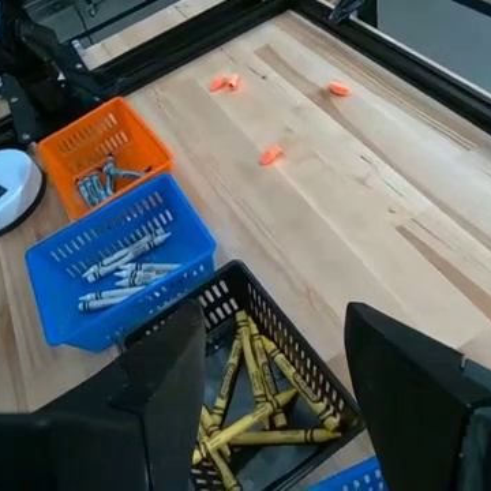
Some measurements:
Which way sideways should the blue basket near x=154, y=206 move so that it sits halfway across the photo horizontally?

right

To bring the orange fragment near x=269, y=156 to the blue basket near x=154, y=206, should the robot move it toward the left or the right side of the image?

left

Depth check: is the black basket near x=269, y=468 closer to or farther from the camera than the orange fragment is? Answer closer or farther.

closer

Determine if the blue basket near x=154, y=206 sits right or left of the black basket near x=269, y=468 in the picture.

left

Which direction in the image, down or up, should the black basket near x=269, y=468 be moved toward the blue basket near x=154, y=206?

up

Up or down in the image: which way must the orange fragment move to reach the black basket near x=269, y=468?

down

